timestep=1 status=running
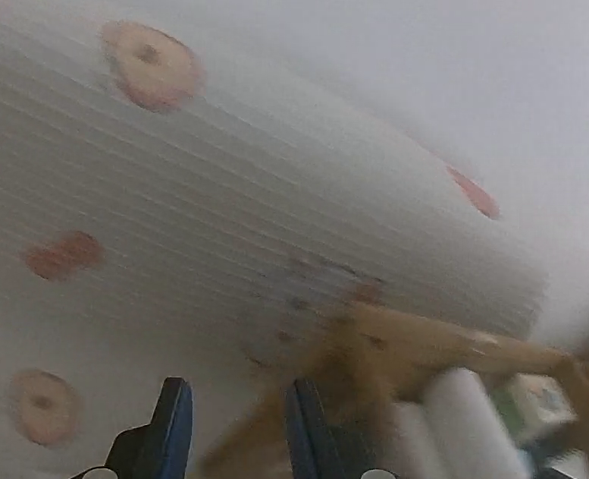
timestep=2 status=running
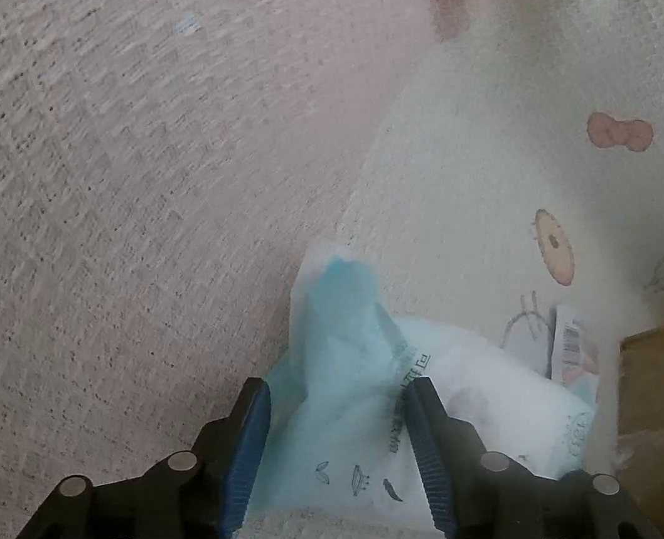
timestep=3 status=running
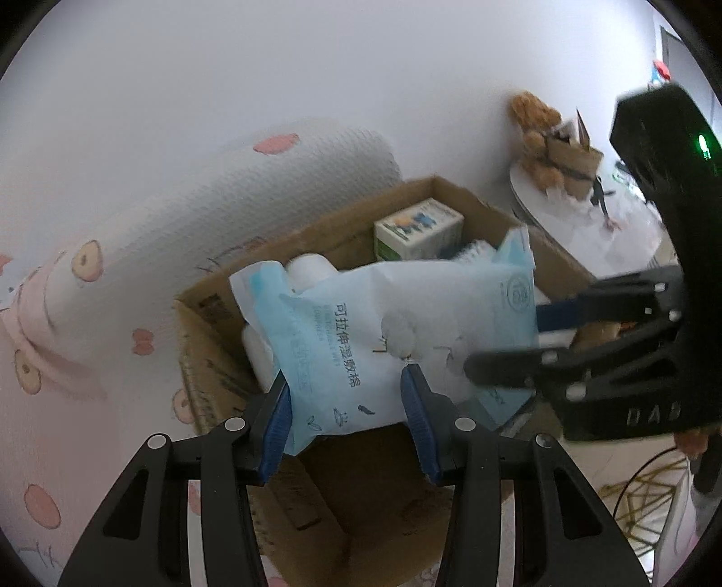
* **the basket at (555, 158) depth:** 476 millimeters
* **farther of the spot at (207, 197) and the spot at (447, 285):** the spot at (207, 197)
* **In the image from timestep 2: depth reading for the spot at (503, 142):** 266 millimeters
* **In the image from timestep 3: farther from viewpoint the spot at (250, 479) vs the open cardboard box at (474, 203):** the open cardboard box at (474, 203)
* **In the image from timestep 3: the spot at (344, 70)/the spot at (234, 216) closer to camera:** the spot at (234, 216)
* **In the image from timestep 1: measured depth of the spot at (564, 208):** 556 millimeters
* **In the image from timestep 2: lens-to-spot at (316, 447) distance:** 105 millimeters
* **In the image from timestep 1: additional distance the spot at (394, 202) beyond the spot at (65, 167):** 69 millimeters
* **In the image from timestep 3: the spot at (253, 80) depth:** 282 millimeters
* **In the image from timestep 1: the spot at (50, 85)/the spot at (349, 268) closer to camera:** the spot at (50, 85)
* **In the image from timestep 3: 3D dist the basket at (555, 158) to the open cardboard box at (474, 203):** 478 millimeters
